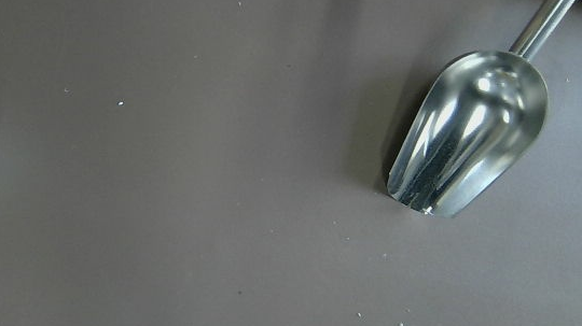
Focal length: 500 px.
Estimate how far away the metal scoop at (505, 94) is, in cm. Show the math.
True span ~ 8.8 cm
Opposite edges: (466, 55), (540, 130)
Span in the image = sqrt((540 - 466)**2 + (130 - 55)**2) = 105 px
Distance = focal length * true span / span in the image = 500 * 8.8 / 105 = 41.9 cm
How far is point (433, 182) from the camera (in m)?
0.414
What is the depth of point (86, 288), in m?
0.401
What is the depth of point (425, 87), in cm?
43.1
